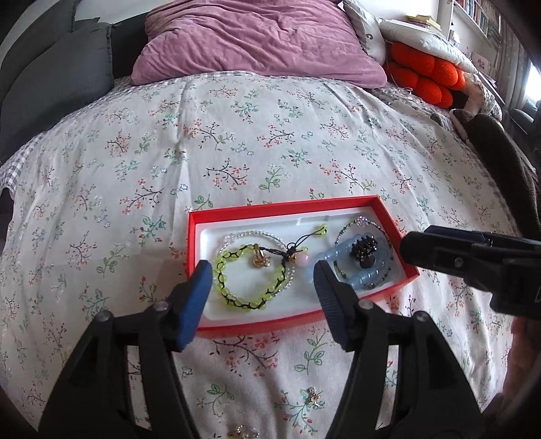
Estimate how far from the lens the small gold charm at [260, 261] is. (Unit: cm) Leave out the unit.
15.5
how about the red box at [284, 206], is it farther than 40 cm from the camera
nope
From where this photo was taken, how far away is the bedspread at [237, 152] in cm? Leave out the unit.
27.9
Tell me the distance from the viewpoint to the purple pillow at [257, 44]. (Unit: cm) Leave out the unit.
43.3
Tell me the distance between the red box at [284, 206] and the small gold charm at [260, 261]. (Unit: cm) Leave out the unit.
4.9
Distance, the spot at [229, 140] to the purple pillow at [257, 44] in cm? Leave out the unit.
38.7
